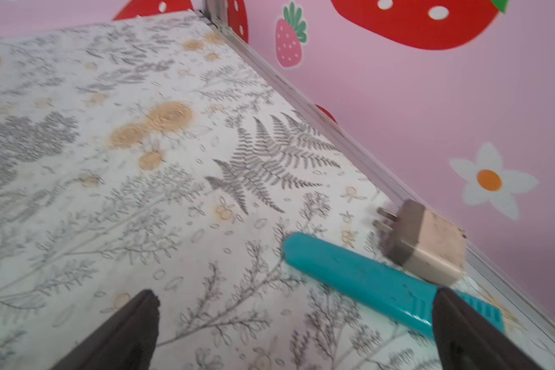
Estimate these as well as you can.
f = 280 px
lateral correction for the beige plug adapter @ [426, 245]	right
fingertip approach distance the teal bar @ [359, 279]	62 millimeters
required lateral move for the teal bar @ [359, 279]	right
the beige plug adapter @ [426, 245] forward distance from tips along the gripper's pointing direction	78 millimeters
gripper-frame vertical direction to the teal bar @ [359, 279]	down
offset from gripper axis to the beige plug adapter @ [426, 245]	90 millimeters right / 53 millimeters down
